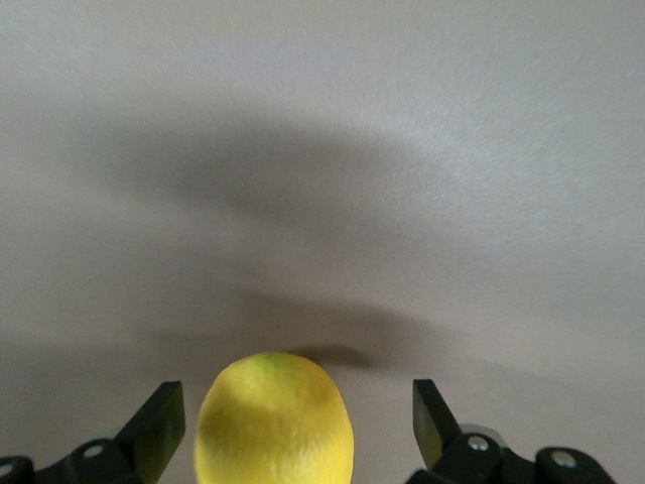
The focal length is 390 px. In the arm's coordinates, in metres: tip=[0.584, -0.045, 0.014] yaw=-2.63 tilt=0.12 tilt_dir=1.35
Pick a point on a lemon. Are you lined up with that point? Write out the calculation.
Lemon: pixel (274, 426)
Where the gripper would land: (299, 385)
Gap right in the picture ~ -0.004 m
Gap up in the picture ~ 0.005 m, ignoring height (the point only appears below the landing spot because of the viewpoint)
Picture right, in the arm's axes = (cos(yaw), sin(yaw)) = (cos(-2.63), sin(-2.63)) = (-0.872, -0.490)
Picture up, in the arm's axes = (-sin(yaw), cos(yaw)) = (0.490, -0.872)
Move = gap right * picture right + gap up * picture up = -0.004 * (-0.872, -0.490) + 0.005 * (0.490, -0.872) = (0.006, -0.002) m
Goal = tip + move = (0.584, -0.045) + (0.006, -0.002) = (0.590, -0.047) m
Distance to move = sqrt(0.006**2 + (-0.002)**2) = 0.006 m
Lined up (within 0.02 m)? 0.006 < 0.02, so yes
